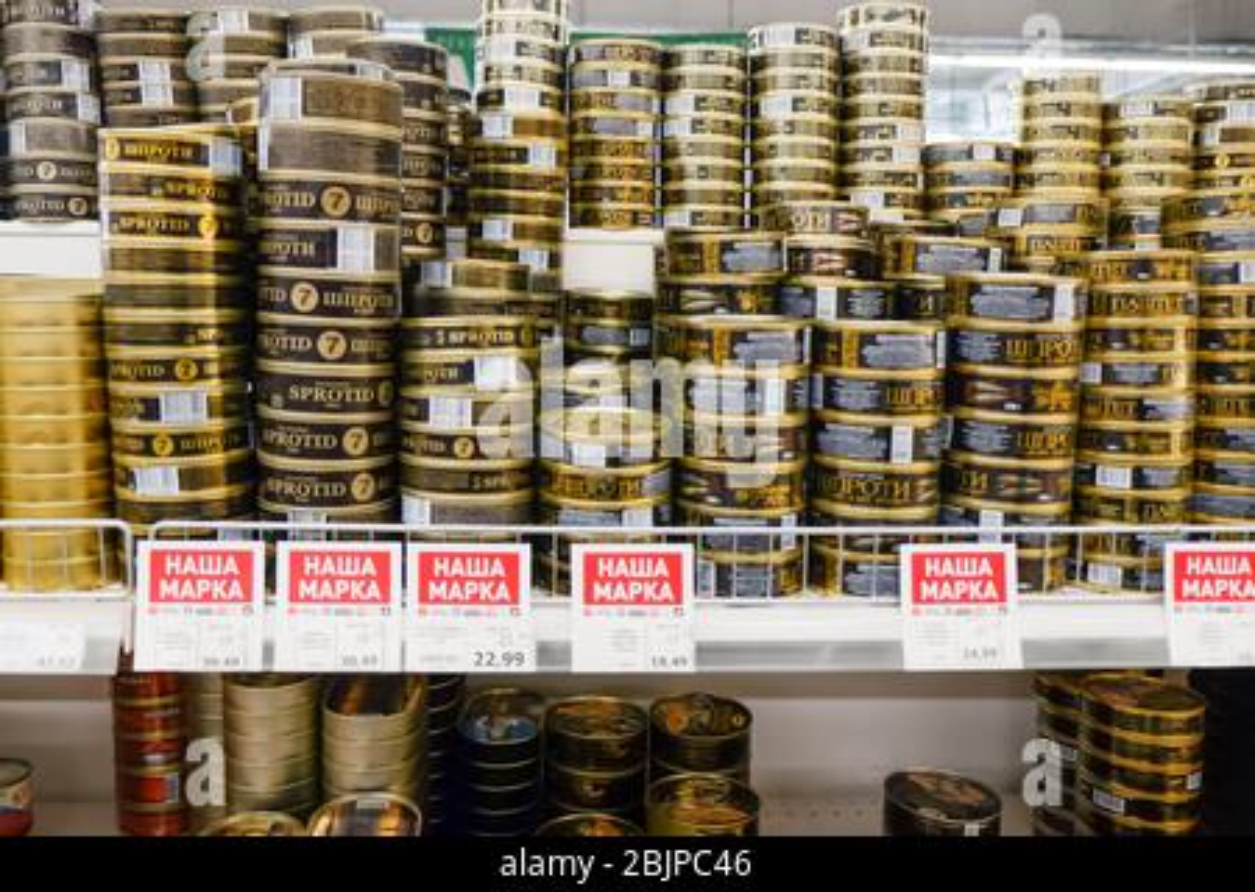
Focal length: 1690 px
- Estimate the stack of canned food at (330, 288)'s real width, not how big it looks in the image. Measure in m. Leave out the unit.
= 0.100
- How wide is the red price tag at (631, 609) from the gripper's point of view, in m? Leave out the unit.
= 0.086
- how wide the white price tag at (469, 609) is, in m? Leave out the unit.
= 0.097
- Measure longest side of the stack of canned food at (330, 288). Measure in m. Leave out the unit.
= 0.328
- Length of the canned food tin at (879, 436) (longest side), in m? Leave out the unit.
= 0.092
